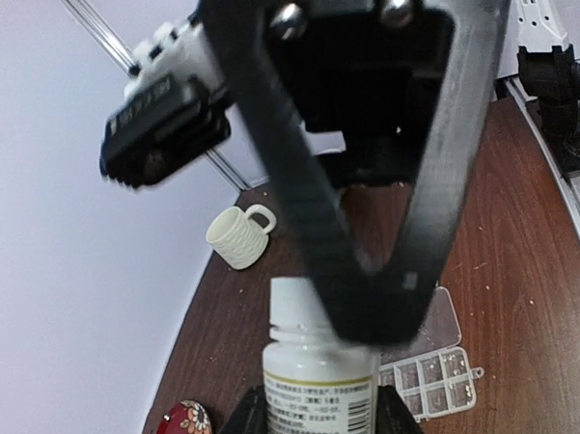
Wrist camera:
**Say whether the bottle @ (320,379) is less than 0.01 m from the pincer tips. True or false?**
False.

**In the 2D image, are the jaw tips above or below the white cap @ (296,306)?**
Below.

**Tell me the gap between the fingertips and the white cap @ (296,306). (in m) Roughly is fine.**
0.04 m.

